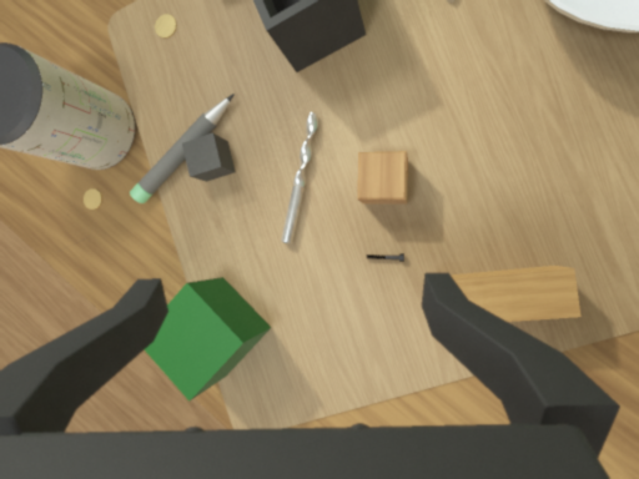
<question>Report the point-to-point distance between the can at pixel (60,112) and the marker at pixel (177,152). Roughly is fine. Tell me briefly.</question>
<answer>Close to 9 centimeters.</answer>
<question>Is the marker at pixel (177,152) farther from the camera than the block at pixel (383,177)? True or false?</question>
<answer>true</answer>
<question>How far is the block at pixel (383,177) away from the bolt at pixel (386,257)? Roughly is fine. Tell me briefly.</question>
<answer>Estimated: 7 centimeters.</answer>
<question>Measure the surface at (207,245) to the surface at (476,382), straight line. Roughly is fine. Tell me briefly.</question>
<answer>Looks like 25 centimeters.</answer>
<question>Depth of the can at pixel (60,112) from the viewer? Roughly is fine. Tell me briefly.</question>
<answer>Its depth is about 32 centimeters.</answer>
